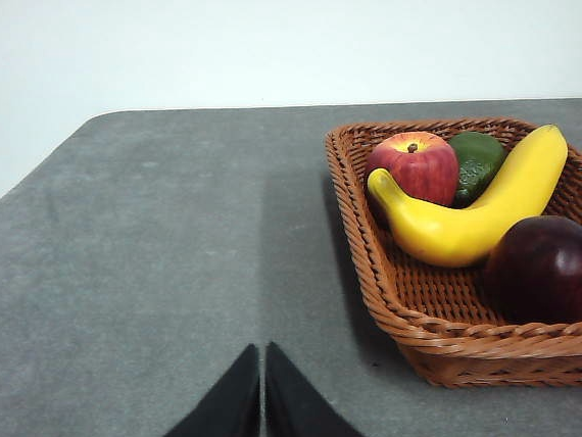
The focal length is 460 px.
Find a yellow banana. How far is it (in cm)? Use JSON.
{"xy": [444, 237], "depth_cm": 29.7}
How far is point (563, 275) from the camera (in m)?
0.237
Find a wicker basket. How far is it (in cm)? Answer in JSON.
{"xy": [455, 341], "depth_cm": 20.7}
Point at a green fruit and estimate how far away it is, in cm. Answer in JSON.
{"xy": [481, 153], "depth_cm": 36.9}
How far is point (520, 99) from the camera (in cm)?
68.7
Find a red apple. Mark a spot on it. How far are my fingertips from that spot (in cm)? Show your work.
Where the fingertips would meet: pixel (266, 357), depth ≈ 12.3 cm
Red apple: pixel (422, 162), depth ≈ 33.2 cm
Ahead = object depth - fingertip depth = 33.2 - 12.3 = 20.9 cm
Right of the fingertips ≈ 11.3 cm
Down from the fingertips ≈ -8.9 cm
Total distance = sqrt(ahead^2 + right^2 + down^2) = sqrt(20.9^2 + 11.3^2 + (-8.9)^2) = 25.4 cm
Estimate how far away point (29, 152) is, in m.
0.743
